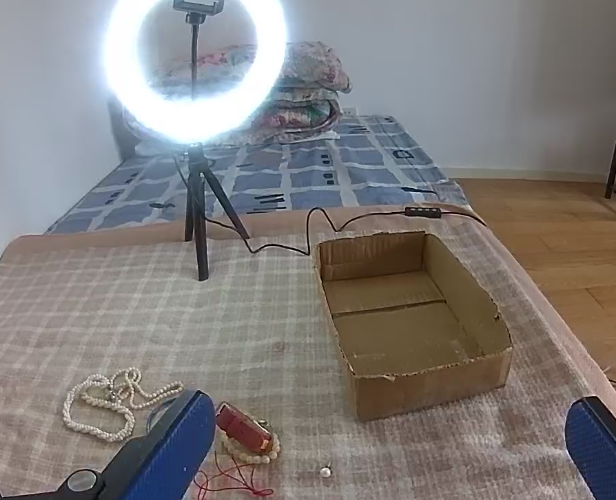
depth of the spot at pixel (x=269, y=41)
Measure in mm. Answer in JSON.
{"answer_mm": 519}
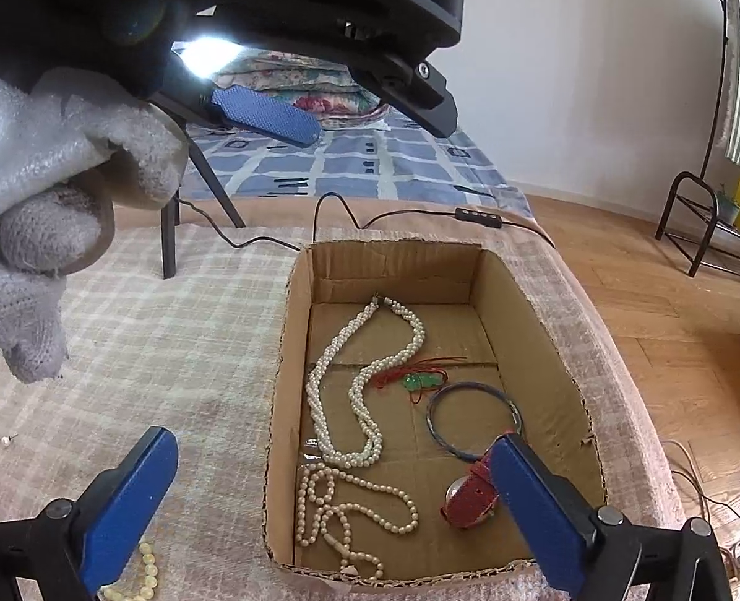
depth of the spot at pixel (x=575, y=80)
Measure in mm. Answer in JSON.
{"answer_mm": 1279}
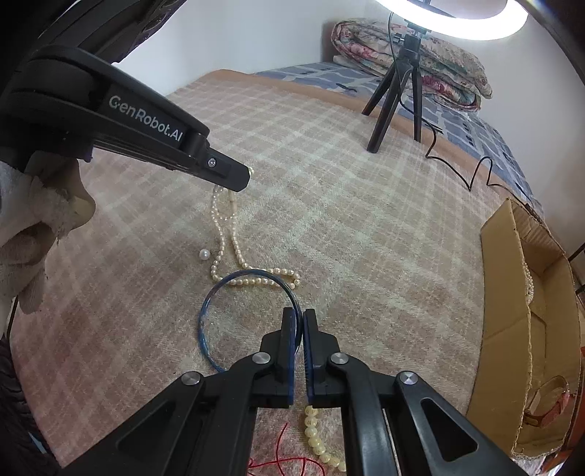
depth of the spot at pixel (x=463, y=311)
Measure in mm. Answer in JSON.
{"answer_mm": 153}
